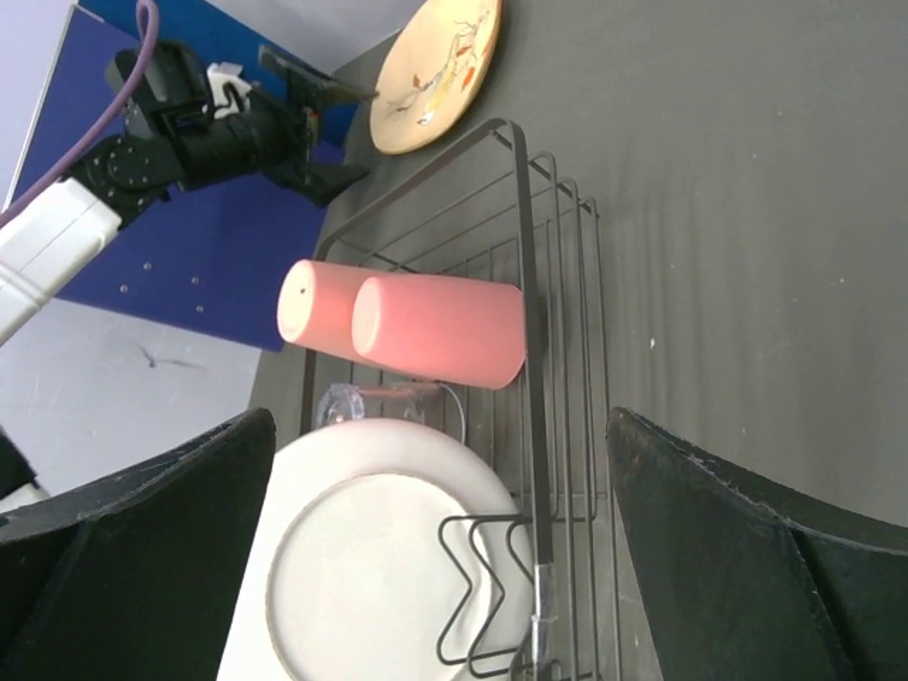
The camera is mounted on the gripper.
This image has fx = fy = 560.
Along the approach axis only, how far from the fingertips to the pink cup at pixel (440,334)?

Around 15.4 centimeters forward.

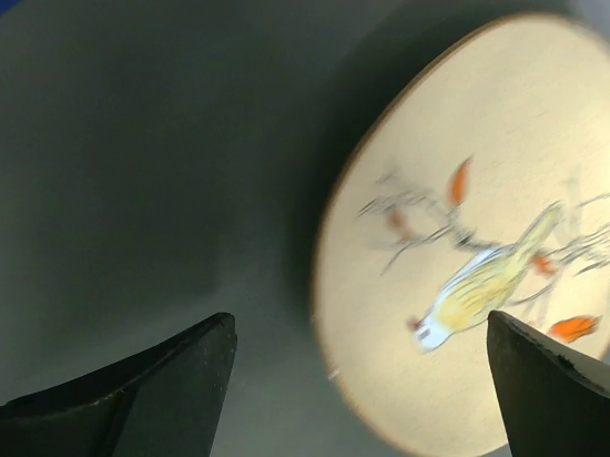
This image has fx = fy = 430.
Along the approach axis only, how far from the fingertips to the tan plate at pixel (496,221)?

Around 6.8 centimeters forward.

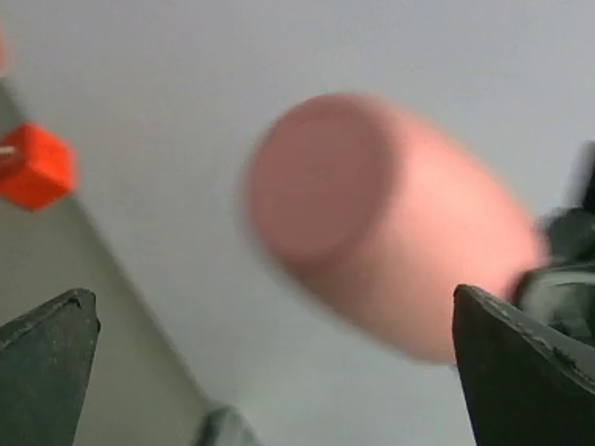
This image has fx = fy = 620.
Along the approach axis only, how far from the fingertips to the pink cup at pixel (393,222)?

Around 2.9 centimeters forward.

